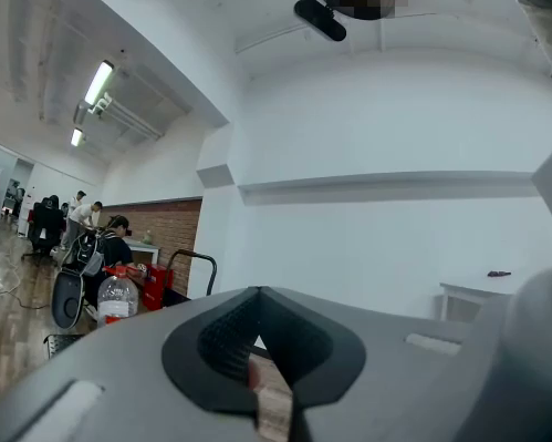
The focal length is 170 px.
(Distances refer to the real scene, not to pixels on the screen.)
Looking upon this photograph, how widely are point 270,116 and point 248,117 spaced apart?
139.8 centimetres

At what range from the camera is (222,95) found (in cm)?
698.8

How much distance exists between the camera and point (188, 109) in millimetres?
11627

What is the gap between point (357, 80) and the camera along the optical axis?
5.85m

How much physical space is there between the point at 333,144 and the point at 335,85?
11.249 ft

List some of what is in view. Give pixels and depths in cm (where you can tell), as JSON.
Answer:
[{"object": "brick wall", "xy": [159, 234], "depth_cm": 1025.3}, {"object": "clear plastic bottle", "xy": [118, 296]}]

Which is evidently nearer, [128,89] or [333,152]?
[333,152]

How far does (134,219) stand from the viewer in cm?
1232.4

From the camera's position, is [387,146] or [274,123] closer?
[387,146]

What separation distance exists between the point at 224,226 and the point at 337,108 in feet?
22.78

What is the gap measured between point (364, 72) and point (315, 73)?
8.065 ft

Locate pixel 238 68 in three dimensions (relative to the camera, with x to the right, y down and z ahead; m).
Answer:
(-2.156, -9.577, 7.937)

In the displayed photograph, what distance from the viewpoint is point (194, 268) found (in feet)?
21.41

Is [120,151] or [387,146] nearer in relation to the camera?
[387,146]

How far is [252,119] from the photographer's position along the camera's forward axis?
7.70 meters

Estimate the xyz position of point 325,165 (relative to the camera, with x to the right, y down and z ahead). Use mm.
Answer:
(1828, -1987, 5800)

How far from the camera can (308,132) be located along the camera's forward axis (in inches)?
248.13

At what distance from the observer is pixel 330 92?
6.28 meters
